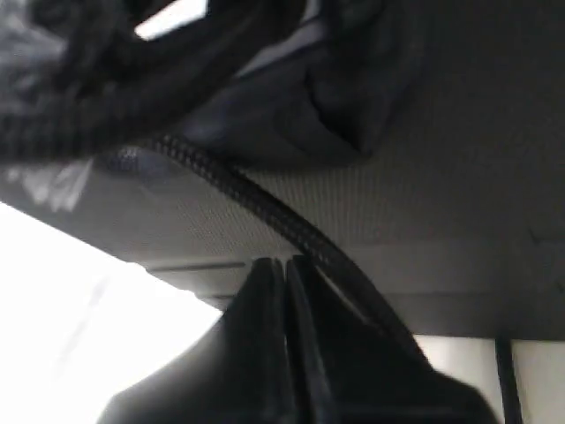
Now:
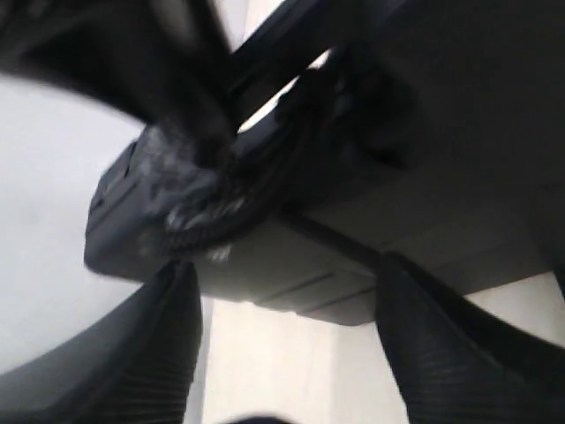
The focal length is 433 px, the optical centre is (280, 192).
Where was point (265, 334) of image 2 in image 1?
[161, 309]
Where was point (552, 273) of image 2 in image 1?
[492, 341]
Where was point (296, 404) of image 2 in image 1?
hidden
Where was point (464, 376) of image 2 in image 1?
on the gripper
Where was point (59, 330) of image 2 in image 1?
out of view
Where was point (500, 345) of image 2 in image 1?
on the gripper
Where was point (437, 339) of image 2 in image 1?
on the gripper
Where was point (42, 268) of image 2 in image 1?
out of view
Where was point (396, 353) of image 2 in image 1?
on the gripper
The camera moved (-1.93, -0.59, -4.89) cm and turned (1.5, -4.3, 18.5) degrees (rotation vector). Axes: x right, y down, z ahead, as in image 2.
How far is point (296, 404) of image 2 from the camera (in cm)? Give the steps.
In image 1: hidden, so can't triangulate
Depth by eye ≈ 35.9 cm
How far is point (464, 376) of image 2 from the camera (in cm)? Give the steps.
In image 1: it moves with the camera, so can't triangulate
Depth by eye ≈ 6.8 cm
